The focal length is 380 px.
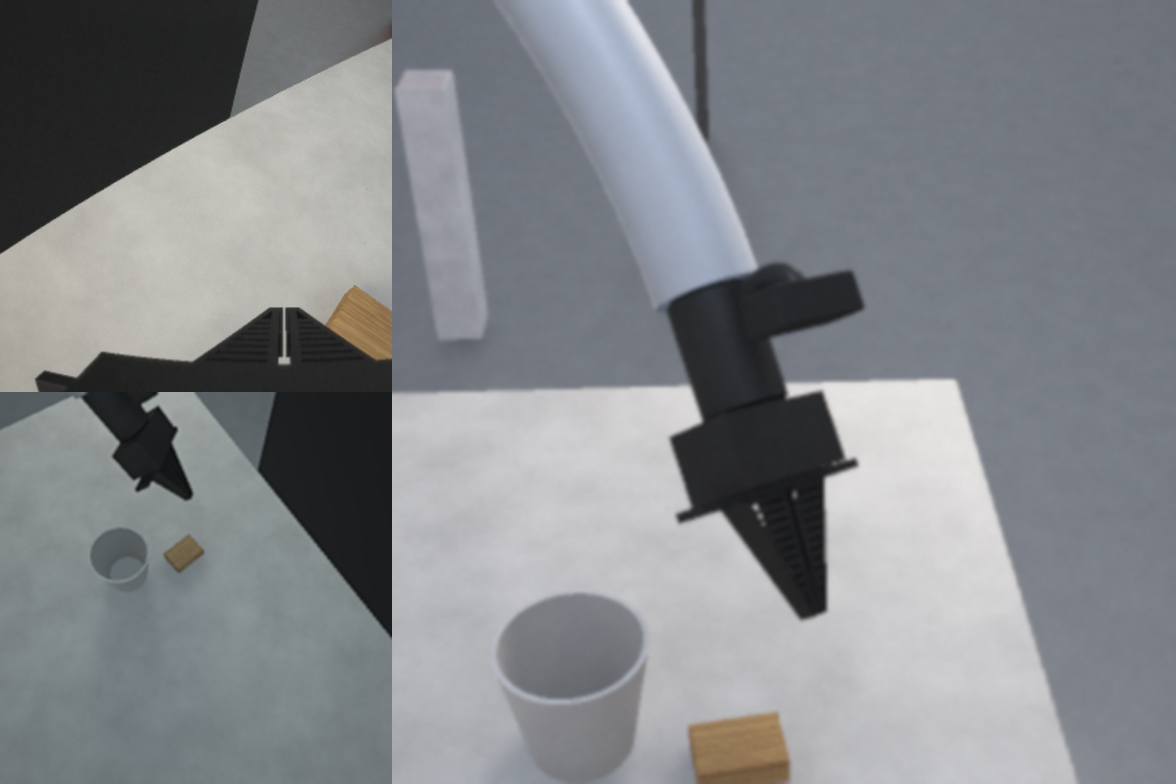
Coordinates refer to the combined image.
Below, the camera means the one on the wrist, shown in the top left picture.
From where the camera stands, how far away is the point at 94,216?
235 mm

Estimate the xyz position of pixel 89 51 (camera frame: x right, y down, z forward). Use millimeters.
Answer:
(-174, -220, 543)

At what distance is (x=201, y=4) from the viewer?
61.8 cm

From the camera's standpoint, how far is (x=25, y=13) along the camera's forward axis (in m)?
0.422

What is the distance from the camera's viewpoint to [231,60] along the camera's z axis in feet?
2.650

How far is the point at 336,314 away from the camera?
0.193 meters

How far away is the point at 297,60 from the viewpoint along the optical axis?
1.690 m

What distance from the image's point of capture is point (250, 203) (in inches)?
9.85

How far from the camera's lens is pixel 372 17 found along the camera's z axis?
2.144 meters

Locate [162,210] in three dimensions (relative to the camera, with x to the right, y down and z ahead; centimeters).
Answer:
(-2.2, 0.9, 24.2)

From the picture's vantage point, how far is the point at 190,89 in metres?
0.791
